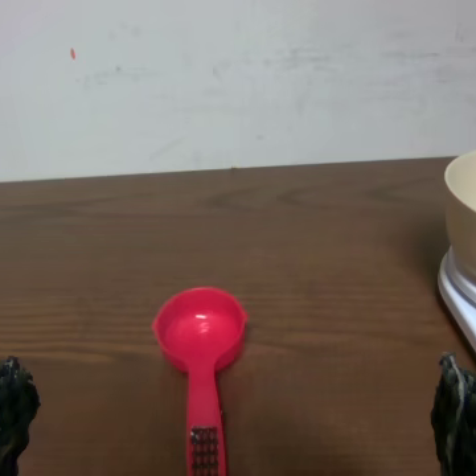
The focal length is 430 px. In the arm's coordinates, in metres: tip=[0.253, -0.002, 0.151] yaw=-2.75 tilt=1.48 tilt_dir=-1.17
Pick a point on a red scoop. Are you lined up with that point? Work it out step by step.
Red scoop: pixel (200, 321)
Going straight down, the gripper lands: below the picture
Error right in the picture ≈ -0.038 m
Error up in the picture ≈ 0.186 m
Picture right, in the arm's axes = (cos(yaw), sin(yaw)) = (cos(-2.75), sin(-2.75)) = (-0.924, -0.382)
Picture up, in the arm's axes = (-sin(yaw), cos(yaw)) = (0.382, -0.924)
Move = error right * picture right + error up * picture up = -0.038 * (-0.924, -0.382) + 0.186 * (0.382, -0.924) = (0.106, -0.157) m
Target = tip + move = (0.253, -0.002) + (0.106, -0.157) = (0.359, -0.159) m
Distance to move = sqrt(0.106^2 + (-0.157)^2) = 0.189 m
Lined up (within 0.02 m)? 0.189 >= 0.02, so no
